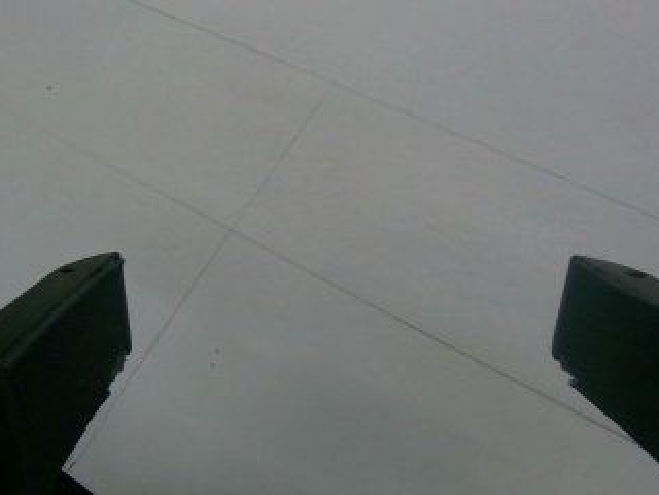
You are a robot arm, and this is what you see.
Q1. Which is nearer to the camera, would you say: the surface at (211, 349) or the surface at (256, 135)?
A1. the surface at (211, 349)

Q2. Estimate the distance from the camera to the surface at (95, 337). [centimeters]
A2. about 7.9 cm

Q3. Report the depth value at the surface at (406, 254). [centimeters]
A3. about 19.0 cm

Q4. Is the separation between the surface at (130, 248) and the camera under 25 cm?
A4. yes

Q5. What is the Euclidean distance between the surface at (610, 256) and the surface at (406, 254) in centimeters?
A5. about 8.4 cm

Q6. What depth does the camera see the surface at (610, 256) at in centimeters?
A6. about 19.3 cm

